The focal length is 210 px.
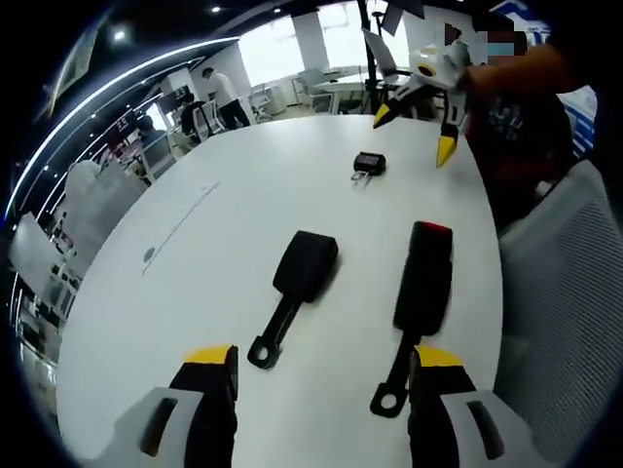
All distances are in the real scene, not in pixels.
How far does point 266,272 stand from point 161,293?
19.7 cm

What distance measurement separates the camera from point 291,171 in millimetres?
387

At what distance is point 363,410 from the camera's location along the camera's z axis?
13.7 cm

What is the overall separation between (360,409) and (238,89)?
453.4 cm

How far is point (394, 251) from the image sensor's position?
0.766ft

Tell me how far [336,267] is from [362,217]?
85 mm

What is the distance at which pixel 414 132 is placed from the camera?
1.441 feet

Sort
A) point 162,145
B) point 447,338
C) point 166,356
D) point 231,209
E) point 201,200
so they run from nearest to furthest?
point 447,338
point 166,356
point 231,209
point 201,200
point 162,145

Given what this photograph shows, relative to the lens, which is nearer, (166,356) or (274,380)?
(274,380)

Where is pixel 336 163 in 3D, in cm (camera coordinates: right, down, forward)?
(2.9, -16.5, 37.6)

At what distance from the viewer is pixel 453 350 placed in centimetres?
15.2

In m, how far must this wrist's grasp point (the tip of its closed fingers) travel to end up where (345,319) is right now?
0.084

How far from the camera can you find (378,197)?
0.969 ft

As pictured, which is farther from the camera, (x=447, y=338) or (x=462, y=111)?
(x=462, y=111)

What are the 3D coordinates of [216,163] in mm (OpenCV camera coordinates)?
(-312, -253, 519)

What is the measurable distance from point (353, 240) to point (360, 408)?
0.189m

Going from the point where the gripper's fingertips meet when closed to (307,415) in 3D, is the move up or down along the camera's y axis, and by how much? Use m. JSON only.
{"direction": "down", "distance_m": 0.093}

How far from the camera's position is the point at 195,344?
198mm

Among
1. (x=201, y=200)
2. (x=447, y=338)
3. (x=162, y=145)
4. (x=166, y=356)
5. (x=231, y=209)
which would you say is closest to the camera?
(x=447, y=338)

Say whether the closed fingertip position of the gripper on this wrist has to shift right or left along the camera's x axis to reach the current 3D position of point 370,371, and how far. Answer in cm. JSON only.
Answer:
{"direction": "right", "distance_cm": 4.1}

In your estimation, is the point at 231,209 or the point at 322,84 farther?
the point at 322,84

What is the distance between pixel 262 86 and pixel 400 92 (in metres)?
4.362

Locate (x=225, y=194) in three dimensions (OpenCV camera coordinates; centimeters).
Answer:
(-20.0, -11.2, 38.6)

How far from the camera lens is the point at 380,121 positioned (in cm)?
27.1

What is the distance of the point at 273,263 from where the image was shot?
25.4 centimetres

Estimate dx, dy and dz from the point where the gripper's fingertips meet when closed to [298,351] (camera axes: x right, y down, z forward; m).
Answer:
(-0.026, 0.042, 0.067)

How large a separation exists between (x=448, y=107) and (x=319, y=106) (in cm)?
205.3
